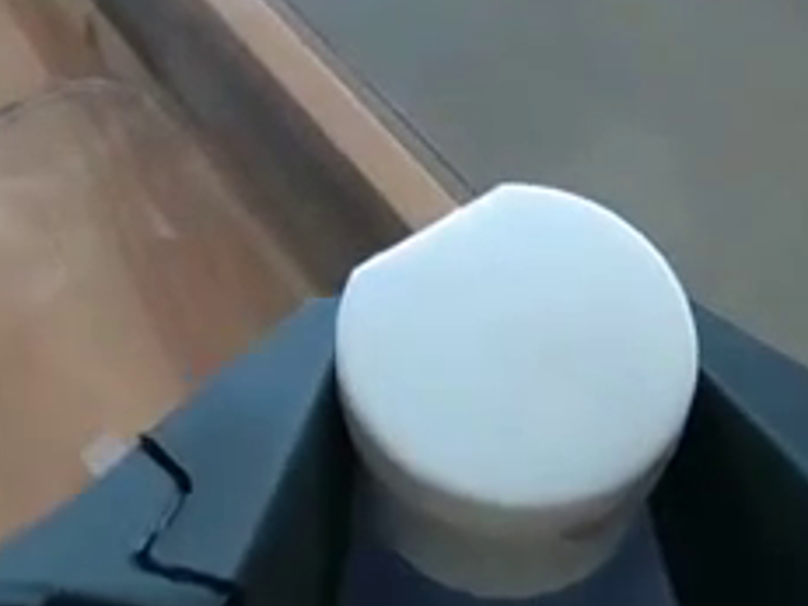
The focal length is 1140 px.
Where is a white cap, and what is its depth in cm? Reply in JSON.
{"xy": [512, 324], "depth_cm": 8.9}
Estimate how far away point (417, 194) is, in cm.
27.6
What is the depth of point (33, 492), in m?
0.246
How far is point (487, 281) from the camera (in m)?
0.091
